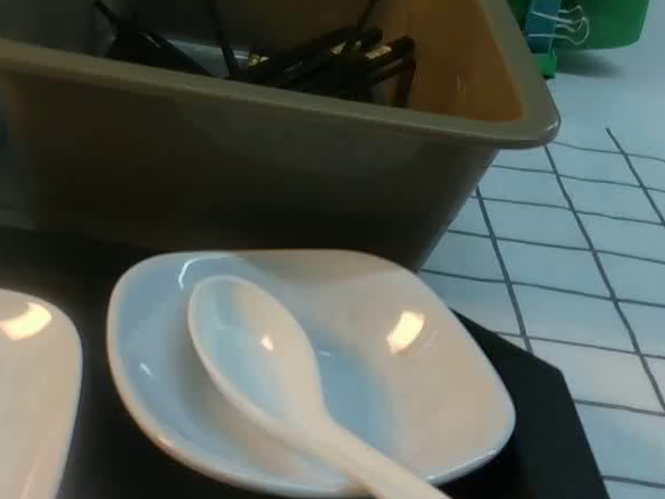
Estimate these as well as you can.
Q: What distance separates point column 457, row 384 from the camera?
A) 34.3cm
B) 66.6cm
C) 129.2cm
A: A) 34.3cm
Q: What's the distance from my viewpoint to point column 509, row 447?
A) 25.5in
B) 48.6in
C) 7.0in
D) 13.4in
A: D) 13.4in
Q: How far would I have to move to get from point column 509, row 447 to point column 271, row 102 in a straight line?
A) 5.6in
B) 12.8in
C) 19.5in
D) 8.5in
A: A) 5.6in
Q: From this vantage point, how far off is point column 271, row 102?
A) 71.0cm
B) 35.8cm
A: B) 35.8cm
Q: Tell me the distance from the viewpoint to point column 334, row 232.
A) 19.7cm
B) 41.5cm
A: B) 41.5cm
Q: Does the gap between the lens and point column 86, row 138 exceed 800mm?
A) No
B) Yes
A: A) No
